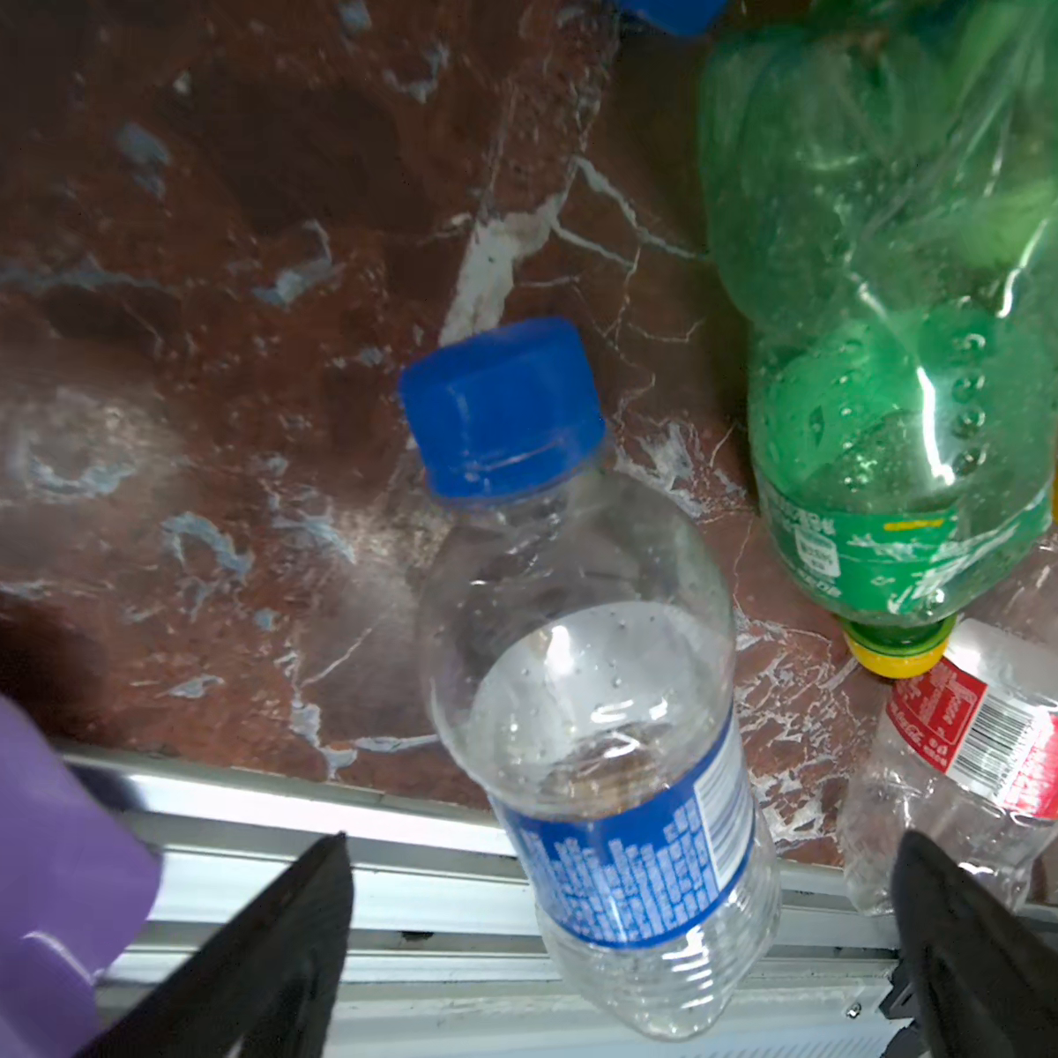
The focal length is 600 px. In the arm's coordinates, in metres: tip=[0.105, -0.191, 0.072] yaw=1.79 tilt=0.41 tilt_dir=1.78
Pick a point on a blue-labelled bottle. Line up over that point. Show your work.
Blue-labelled bottle: pixel (599, 733)
Going straight down, the gripper lands at: (587, 813)
Error right in the picture ≈ 0.002 m
Error up in the picture ≈ 0.015 m
Picture right, in the arm's axes = (cos(yaw), sin(yaw)) = (cos(1.79), sin(1.79)) = (-0.217, 0.976)
Picture up, in the arm's axes = (-sin(yaw), cos(yaw)) = (-0.976, -0.217)
Move = error right × picture right + error up × picture up = 0.002 × (-0.217, 0.976) + 0.015 × (-0.976, -0.217) = (-0.015, -0.001) m
Goal = tip + move = (0.105, -0.191) + (-0.015, -0.001) = (0.090, -0.192) m
Length of the move = √((-0.015)² + (-0.001)²) = 0.015 m
Lined up to begin with (within 0.02 m)? 0.015 < 0.02, so yes
